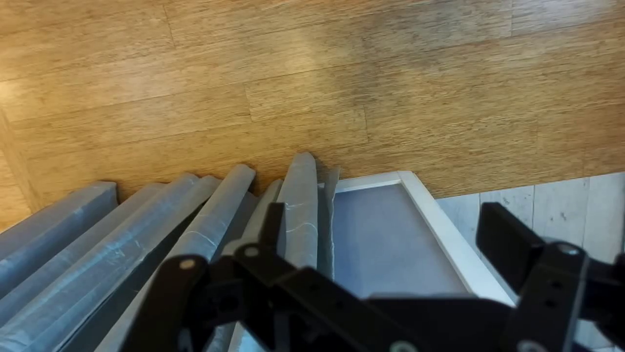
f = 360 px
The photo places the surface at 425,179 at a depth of 130 cm.
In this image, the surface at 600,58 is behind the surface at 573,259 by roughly 104 cm.
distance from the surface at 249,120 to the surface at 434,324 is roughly 121 cm
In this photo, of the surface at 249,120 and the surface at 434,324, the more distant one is the surface at 249,120.
